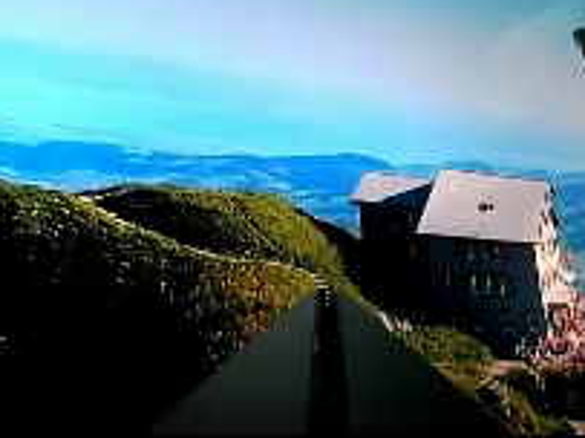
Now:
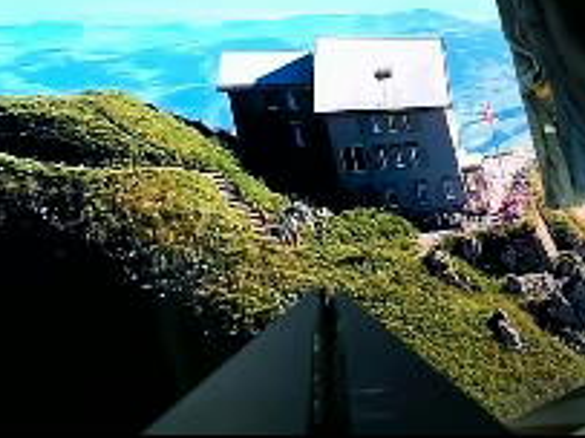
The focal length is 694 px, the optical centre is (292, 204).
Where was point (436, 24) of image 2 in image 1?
[554, 169]
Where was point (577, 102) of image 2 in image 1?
out of view
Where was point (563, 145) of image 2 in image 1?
out of view
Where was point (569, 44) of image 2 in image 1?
out of view
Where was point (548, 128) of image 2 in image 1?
out of view
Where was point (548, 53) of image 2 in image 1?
out of view
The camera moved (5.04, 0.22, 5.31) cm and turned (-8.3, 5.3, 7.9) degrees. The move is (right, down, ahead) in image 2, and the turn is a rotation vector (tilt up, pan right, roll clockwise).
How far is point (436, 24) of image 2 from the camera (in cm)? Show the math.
Same point in image 1: (554, 169)
Lens distortion: small
With the camera's turn undone = (554, 169) rotated by (8.3, -5.3, -7.9) degrees = (474, 38)
Parallax in x = 474 - 436 = 38 px
Pixels from centre = 474 - 292 = 182 px
Depth = (focal length * move right - pixels from centre * move ahead) / parallax = (694 * 5.04 - 182 * 5.31) / 38 = (3497.76 - 966.42) / 38 = 2531.34 / 38 = 66.6 cm
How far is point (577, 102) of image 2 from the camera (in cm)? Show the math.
Same point in image 1: out of view, so can't triangulate
Depth by eye ~ 58.4 cm
